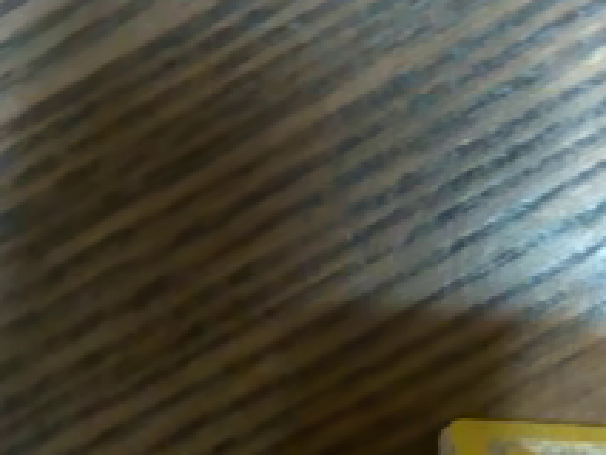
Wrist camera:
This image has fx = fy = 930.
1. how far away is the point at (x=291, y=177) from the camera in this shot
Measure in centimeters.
8.5 cm.
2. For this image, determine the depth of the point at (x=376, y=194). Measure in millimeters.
86 mm.
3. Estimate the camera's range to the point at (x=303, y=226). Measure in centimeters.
8.6 cm.
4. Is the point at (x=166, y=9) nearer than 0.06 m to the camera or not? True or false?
False.
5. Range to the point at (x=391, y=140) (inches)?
3.3 in.
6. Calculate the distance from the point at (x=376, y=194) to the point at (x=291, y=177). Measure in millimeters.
8 mm.
